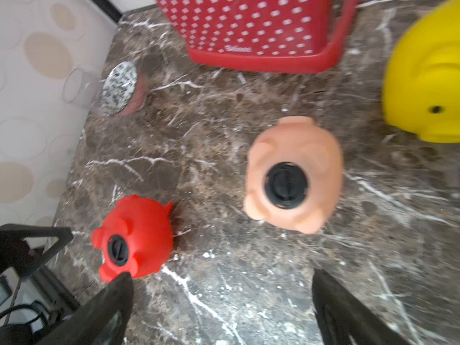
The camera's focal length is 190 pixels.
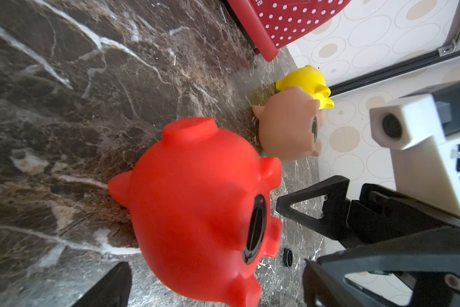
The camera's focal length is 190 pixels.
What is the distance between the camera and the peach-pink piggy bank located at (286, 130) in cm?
29.7
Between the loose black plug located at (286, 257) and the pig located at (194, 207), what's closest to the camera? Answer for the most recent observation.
pig
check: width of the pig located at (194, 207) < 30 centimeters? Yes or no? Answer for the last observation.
Yes.
